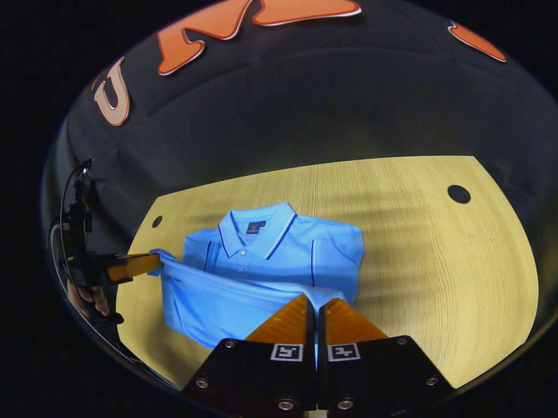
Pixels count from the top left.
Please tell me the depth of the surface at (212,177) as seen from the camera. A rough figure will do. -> 500 mm
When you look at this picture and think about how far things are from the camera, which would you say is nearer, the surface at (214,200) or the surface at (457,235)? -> the surface at (457,235)
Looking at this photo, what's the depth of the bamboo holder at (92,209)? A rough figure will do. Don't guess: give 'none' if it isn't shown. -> none
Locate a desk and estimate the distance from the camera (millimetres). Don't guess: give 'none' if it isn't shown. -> (439,273), 167 mm
